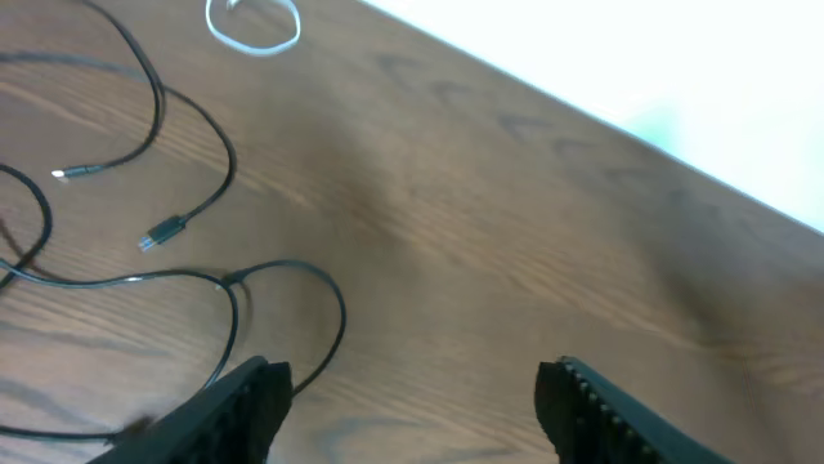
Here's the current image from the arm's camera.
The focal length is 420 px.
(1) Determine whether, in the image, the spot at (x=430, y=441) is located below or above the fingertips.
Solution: In the image, the spot at (x=430, y=441) is below the fingertips.
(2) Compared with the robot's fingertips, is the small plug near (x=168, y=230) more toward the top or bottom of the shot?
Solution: The small plug near (x=168, y=230) is nearer the top of the shot than the robot's fingertips.
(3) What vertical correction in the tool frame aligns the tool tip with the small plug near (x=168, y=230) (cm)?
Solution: You'd move 10.1 cm down.
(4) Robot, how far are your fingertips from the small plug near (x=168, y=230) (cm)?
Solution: It measures 38.6 cm.
